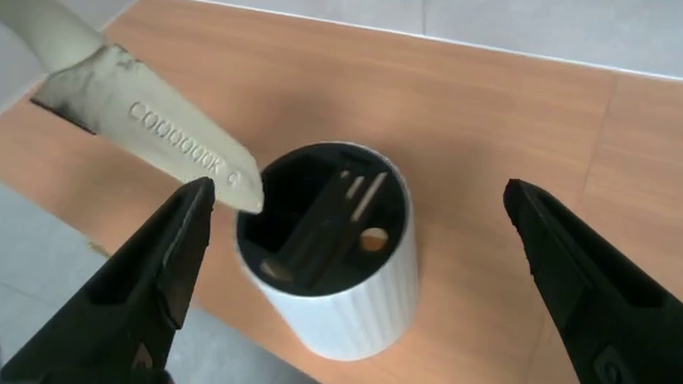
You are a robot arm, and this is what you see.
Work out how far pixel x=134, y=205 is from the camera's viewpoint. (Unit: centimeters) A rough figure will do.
65 cm

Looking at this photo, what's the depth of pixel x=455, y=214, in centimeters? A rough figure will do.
53 cm

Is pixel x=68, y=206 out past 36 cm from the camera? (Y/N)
Y

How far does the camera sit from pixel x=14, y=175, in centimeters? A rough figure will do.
77 cm

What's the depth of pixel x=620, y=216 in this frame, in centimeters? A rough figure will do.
49 cm

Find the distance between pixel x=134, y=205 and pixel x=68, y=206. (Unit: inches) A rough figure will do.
6 in

